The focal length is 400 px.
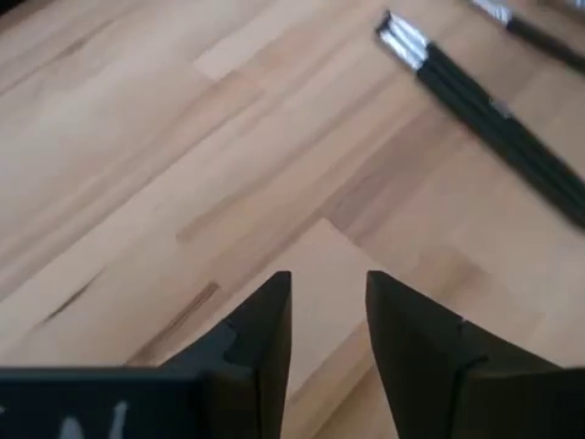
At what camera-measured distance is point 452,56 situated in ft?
0.66

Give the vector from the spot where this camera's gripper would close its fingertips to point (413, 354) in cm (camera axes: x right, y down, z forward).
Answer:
(1.2, 0.5, -3.6)

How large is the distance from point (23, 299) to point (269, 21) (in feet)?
0.62

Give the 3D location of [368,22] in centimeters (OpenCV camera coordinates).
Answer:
(4.2, -10.9, 21.9)

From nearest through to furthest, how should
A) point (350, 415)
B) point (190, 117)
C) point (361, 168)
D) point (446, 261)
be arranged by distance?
point (350, 415) → point (446, 261) → point (361, 168) → point (190, 117)

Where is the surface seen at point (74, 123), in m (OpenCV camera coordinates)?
(-0.114, -0.050, 0.207)

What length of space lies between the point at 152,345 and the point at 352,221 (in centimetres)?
9.4

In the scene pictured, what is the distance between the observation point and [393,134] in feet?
0.60

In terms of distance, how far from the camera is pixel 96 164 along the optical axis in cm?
19.4

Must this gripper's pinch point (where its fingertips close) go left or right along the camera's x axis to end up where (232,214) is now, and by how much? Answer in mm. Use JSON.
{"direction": "left", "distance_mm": 37}

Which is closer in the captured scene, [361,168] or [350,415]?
[350,415]

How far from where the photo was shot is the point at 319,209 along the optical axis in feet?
0.56

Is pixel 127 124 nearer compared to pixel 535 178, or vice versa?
pixel 535 178

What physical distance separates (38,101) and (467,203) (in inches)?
8.94

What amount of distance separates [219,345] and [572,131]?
0.612 ft

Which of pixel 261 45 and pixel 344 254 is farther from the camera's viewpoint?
pixel 261 45

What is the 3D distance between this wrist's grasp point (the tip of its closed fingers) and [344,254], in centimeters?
5.3

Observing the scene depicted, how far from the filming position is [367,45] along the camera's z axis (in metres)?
0.21

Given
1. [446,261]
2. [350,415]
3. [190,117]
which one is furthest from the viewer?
[190,117]

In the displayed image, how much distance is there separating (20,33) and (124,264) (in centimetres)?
18.2

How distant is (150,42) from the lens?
0.23 metres

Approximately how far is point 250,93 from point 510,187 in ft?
0.43

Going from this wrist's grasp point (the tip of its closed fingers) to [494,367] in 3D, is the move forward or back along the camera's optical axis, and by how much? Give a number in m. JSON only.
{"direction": "back", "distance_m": 0.053}

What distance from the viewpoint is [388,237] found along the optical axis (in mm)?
162

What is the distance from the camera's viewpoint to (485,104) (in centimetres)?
18.2

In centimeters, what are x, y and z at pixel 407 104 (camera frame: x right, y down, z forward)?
(5.6, -5.6, 19.1)

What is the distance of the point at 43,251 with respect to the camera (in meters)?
0.17
